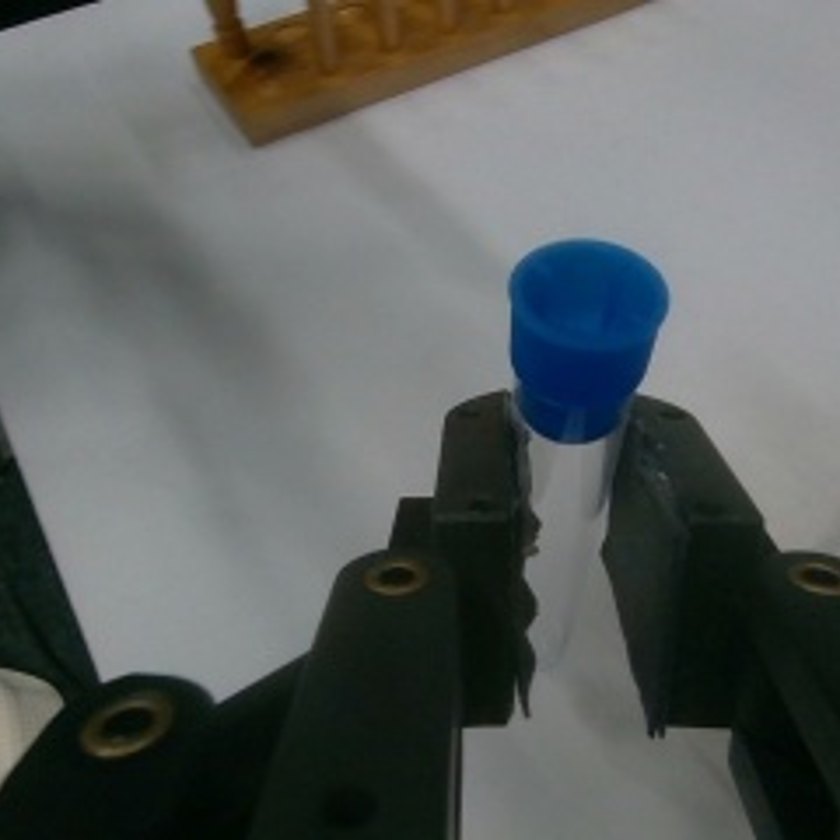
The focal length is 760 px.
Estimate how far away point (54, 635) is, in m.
0.267
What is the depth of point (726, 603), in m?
0.076
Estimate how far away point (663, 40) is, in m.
0.369
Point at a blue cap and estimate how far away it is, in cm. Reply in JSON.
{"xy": [589, 299], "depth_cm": 6.6}
